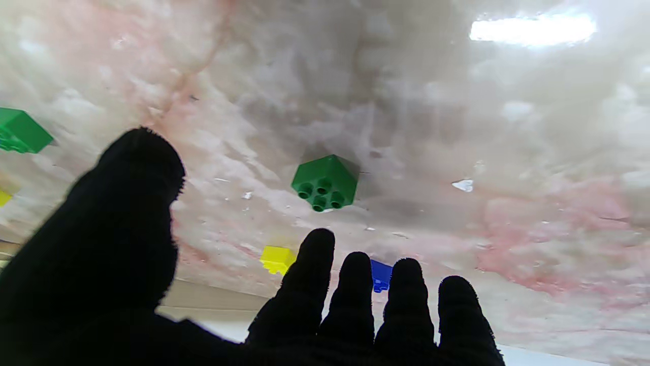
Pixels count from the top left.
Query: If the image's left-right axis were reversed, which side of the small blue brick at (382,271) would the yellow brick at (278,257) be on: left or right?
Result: right
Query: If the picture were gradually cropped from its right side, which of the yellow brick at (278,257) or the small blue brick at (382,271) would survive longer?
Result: the yellow brick
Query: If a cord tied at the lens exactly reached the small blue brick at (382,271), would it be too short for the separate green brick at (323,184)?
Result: no
